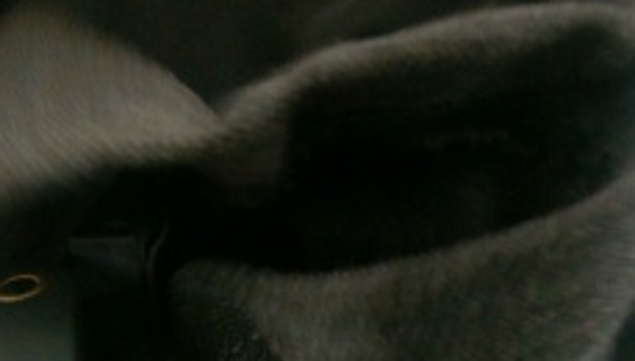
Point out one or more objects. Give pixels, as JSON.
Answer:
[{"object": "dark garment", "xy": [395, 331]}]

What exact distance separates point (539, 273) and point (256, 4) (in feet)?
0.312

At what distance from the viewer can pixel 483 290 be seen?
0.075 meters

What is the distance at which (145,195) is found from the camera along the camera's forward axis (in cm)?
9.7

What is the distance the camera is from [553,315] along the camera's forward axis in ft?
0.244

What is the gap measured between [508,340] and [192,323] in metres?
0.045

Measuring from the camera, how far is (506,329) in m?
0.074

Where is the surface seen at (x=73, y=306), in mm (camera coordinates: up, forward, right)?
(-16, 77, -32)

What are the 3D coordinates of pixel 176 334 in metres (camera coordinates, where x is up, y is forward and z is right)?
(-0.024, 0.091, -0.022)

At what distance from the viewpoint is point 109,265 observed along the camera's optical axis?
8.7 centimetres

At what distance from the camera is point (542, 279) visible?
0.075m

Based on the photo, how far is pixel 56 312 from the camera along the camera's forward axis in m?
0.076

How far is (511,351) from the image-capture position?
7.3 cm
